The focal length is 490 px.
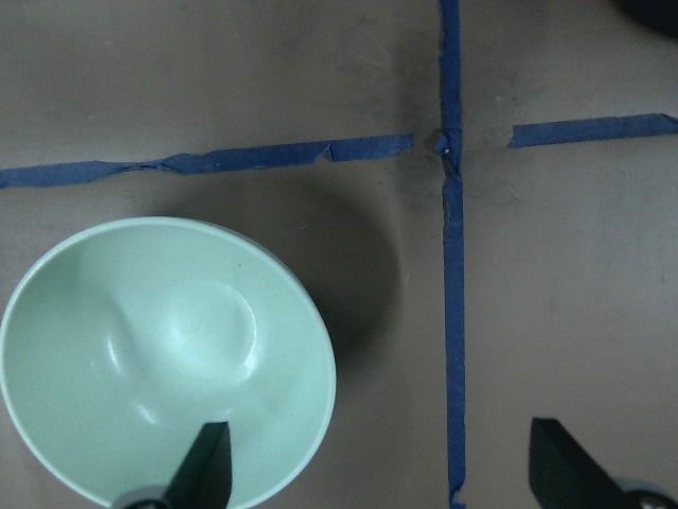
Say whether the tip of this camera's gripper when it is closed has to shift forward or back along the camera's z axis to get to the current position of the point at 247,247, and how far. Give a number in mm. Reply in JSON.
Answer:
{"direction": "forward", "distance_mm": 22}

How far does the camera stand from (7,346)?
0.193 m

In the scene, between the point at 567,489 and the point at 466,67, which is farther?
the point at 466,67

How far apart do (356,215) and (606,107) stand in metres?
0.124

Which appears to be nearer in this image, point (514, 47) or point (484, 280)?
point (514, 47)

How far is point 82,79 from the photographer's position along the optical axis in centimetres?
21.6

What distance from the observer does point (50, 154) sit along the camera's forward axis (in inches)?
8.82

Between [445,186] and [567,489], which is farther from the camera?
[445,186]

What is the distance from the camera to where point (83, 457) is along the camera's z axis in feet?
0.714

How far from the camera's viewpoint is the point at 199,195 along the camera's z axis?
231 millimetres

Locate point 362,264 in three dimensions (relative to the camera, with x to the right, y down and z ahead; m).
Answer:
(0.011, 0.005, 0.241)

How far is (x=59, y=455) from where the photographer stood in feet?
0.690

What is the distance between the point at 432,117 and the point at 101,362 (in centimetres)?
19.4

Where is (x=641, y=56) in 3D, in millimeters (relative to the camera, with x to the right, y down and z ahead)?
(134, -88, 219)

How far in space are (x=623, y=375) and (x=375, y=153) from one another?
0.178m

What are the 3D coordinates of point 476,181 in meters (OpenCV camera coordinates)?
(0.063, -0.034, 0.232)

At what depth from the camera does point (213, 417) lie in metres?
0.249

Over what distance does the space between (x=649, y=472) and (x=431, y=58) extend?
25.8 cm

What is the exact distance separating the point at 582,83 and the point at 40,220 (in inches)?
10.16

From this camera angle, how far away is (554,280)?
0.246 metres

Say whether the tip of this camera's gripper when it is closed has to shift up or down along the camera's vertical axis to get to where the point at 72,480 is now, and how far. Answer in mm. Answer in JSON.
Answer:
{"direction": "down", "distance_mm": 39}

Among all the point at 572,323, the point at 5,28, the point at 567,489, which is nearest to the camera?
the point at 567,489

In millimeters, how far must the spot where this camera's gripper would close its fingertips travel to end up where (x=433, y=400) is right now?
111

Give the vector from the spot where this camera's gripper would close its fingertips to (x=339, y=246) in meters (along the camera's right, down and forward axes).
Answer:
(-0.013, -0.062, 0.079)

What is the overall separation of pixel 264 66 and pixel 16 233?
143 millimetres

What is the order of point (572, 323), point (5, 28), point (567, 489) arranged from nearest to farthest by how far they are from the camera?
point (567, 489) < point (5, 28) < point (572, 323)

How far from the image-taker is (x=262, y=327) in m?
0.240
